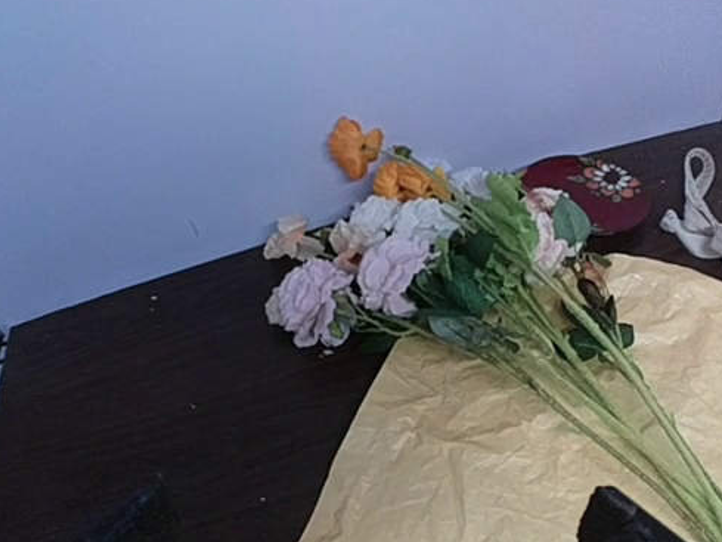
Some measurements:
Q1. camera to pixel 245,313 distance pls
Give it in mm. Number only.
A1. 475

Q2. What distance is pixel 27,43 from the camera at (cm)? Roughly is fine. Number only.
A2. 35

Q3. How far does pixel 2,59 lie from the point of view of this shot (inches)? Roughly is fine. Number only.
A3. 14

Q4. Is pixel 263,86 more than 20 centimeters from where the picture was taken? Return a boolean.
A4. true

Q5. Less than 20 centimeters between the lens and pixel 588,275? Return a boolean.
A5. false

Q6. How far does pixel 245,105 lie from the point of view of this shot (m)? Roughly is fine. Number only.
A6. 0.46

